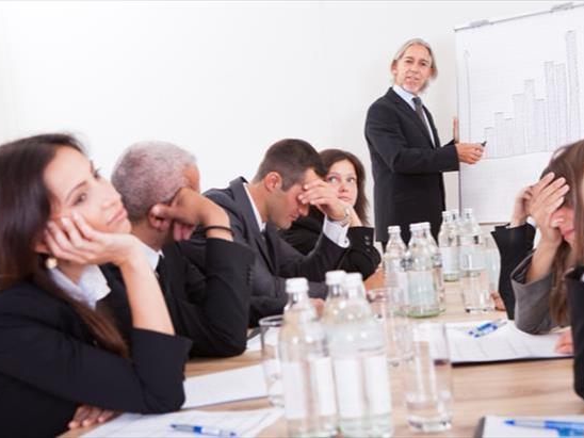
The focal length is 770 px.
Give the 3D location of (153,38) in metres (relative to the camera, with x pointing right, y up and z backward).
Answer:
(-0.89, 1.16, -5.00)

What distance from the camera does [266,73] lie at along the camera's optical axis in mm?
4900

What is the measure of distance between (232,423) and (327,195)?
1728mm

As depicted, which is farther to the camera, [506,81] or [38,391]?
[506,81]

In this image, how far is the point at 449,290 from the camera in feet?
7.64

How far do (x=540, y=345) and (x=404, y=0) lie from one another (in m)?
3.51

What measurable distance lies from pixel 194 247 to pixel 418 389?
1182 millimetres

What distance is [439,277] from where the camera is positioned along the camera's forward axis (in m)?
2.07

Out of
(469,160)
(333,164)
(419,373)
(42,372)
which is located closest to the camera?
(419,373)

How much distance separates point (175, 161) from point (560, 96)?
115 inches

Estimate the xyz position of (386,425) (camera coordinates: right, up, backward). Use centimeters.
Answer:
(13, -28, -104)

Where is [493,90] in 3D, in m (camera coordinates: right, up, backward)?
(1.16, 0.74, -4.42)

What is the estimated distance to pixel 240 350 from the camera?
70.4 inches

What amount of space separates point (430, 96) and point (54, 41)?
2.50 metres

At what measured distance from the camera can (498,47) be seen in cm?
438

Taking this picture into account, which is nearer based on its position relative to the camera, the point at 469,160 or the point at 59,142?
the point at 59,142

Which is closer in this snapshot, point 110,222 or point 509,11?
point 110,222

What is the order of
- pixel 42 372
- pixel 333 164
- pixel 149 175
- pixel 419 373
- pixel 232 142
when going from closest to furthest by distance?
pixel 419 373 < pixel 42 372 < pixel 149 175 < pixel 333 164 < pixel 232 142

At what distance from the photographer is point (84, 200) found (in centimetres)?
147

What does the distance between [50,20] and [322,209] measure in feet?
10.2

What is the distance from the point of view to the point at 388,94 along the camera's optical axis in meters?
4.13

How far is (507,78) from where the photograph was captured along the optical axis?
4384mm

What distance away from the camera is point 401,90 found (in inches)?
164
